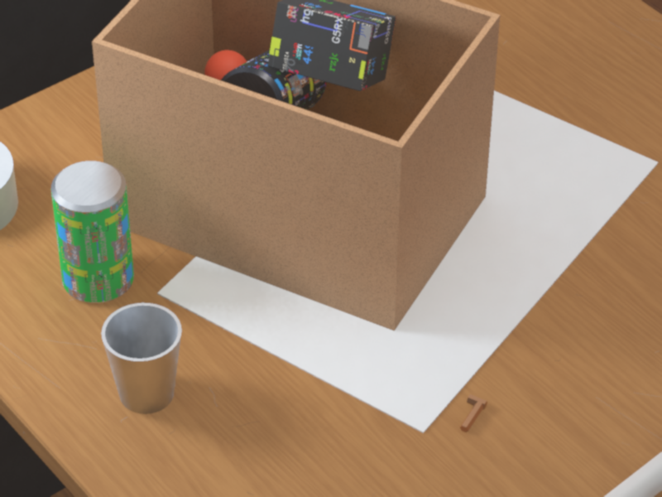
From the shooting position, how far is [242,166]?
5.970 feet

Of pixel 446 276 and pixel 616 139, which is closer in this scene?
pixel 446 276

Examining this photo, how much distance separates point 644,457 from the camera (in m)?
1.764

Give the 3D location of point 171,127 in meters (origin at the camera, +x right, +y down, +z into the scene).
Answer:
(-0.141, -0.106, 1.832)

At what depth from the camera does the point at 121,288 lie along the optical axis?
188.6 centimetres

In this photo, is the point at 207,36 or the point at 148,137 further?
the point at 207,36

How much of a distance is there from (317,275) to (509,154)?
27.8cm

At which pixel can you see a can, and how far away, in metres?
(93,231), 1.822 metres

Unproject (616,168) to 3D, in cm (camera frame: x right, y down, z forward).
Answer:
(27.8, -7.8, 202.3)

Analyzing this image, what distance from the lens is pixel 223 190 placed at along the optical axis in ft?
6.077

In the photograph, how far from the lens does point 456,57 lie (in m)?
1.888

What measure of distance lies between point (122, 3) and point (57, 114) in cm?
28.2

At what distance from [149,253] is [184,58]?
0.193m

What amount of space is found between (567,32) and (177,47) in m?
0.452

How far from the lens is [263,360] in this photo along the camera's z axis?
1841mm

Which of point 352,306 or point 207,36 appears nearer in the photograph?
point 352,306

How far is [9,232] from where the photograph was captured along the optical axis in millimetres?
1956

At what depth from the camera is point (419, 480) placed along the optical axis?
1.745 meters

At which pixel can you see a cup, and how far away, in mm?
(143, 354), 1812 mm
